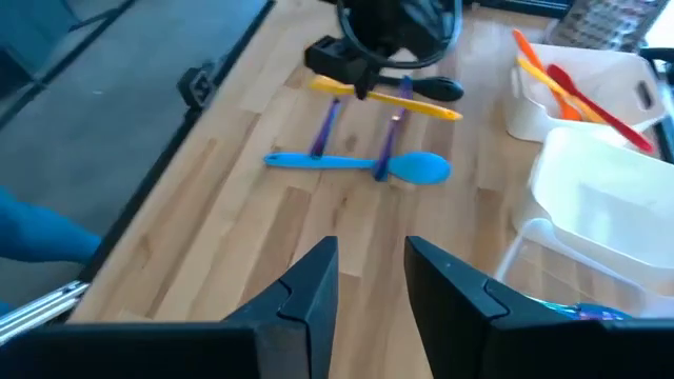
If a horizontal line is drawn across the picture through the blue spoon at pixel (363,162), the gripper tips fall below it.
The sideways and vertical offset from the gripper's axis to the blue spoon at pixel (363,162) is 19 mm to the right and 84 mm down.
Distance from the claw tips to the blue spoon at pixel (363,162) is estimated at 401 mm.
